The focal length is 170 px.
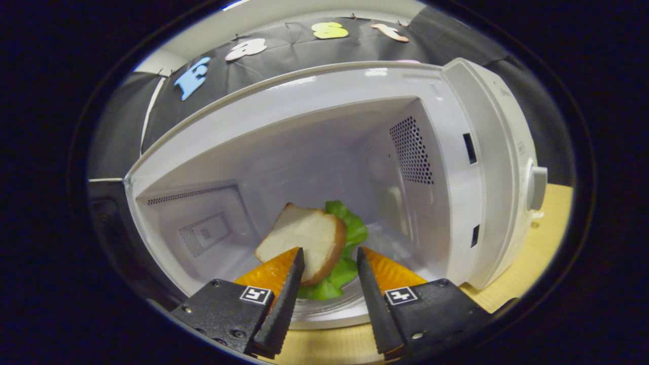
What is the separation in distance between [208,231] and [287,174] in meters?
0.192

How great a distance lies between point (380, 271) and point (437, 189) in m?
0.077

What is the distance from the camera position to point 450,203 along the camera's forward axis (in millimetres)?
85

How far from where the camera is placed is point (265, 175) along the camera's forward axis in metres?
0.306

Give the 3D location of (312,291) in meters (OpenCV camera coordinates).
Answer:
(-0.013, 0.109, 0.118)

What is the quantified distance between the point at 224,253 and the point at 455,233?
31.7 centimetres

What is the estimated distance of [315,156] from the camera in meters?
0.296

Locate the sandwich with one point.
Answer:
(312, 245)

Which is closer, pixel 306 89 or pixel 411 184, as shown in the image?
pixel 306 89

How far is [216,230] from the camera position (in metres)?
0.229

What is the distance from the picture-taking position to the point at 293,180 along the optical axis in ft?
1.010

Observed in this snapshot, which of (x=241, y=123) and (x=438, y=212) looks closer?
(x=241, y=123)

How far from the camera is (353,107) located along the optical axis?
8.1cm

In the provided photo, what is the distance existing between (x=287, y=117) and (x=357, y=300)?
17.8cm

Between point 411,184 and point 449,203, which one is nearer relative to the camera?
point 449,203

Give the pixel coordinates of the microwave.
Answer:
(487,167)

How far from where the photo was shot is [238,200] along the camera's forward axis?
12.03 inches

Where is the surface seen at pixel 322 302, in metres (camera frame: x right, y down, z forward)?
(-0.004, 0.131, 0.120)

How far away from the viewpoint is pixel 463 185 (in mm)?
81
